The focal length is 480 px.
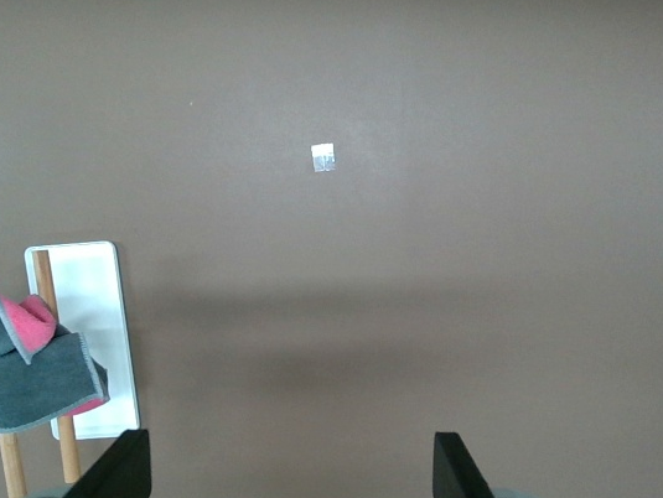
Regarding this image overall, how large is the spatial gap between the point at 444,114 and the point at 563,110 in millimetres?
134

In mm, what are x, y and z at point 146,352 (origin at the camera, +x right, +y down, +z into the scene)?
(-224, 126, 576)

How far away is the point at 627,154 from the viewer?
1.805 ft

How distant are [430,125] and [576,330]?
0.298 meters

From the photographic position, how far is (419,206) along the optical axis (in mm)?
557

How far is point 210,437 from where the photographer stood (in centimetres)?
58.6

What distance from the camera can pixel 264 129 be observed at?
54.9 centimetres

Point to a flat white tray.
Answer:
(92, 330)

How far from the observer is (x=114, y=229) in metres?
0.561

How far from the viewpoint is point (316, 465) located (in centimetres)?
59.0

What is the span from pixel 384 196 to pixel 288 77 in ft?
0.567

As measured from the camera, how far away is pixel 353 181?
1.818ft

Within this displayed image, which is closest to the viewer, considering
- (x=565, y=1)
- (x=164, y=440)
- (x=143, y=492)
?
(x=143, y=492)

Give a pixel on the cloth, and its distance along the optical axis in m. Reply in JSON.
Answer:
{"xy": [11, 367], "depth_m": 0.427}

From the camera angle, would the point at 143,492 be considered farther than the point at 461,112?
No

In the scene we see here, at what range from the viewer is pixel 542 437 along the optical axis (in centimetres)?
58.5

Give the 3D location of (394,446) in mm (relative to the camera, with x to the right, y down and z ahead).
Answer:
(78, 244, 587)

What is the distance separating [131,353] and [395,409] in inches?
12.92
